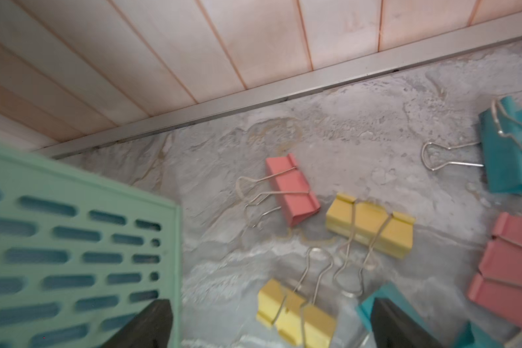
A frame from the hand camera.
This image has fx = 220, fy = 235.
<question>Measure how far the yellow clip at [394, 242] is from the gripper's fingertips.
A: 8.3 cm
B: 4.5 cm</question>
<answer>A: 8.3 cm</answer>
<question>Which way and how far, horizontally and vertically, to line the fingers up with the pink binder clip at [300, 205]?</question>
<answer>1.8 cm right, 0.4 cm up.</answer>
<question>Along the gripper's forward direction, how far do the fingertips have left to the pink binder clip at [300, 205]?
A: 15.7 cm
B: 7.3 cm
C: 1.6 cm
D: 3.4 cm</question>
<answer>B: 7.3 cm</answer>
